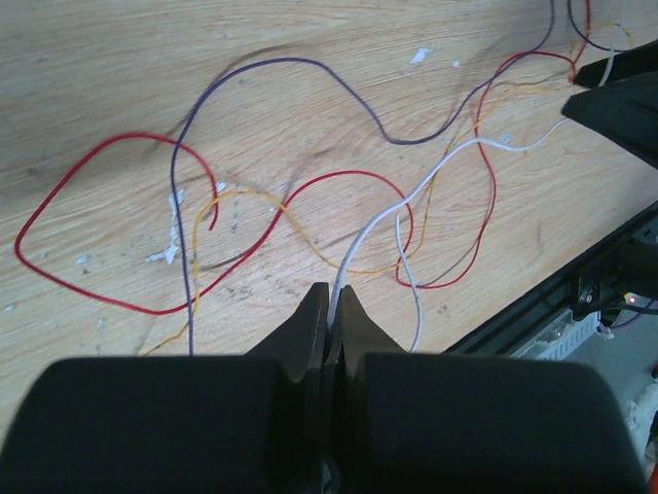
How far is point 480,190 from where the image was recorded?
0.333 m

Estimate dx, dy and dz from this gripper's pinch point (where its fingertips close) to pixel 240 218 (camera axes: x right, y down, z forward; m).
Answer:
(-0.044, -0.035, 0.078)

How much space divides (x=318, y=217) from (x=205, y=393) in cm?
22.5

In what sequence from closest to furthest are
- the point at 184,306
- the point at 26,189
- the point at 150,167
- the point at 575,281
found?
the point at 26,189 → the point at 150,167 → the point at 184,306 → the point at 575,281

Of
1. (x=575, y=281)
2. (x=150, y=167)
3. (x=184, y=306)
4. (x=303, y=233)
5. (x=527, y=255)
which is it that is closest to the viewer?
(x=150, y=167)

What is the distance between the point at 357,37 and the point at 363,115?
0.045 m

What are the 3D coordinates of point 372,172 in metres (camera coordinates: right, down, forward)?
(0.029, -0.050, 0.269)

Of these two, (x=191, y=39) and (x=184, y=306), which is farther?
(x=184, y=306)

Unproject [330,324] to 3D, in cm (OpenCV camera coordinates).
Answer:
(0.0, 1.9, 10.1)

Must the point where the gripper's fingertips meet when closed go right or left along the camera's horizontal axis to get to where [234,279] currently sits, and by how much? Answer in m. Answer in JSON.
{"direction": "left", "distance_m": 0.049}

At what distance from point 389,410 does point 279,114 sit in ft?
0.702

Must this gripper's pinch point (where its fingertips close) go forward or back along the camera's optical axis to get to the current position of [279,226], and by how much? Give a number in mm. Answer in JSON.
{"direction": "forward", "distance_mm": 93}

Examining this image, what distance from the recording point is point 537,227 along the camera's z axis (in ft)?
1.288

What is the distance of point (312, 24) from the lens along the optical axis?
221 millimetres

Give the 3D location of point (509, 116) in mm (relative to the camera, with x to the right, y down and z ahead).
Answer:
(148, -108, 328)

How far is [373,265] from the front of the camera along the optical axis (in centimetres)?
29.2

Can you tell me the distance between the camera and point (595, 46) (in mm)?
366

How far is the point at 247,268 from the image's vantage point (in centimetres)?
23.8

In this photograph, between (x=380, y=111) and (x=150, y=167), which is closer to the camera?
(x=150, y=167)

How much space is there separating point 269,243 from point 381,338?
0.160 meters

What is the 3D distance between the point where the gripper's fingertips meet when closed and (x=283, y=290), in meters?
0.109

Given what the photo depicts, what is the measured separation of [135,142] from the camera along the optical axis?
7.48 inches

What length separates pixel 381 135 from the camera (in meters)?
0.266

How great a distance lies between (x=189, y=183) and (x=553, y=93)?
0.323 m

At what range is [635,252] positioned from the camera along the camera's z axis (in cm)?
47.2

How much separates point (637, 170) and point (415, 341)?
368 millimetres
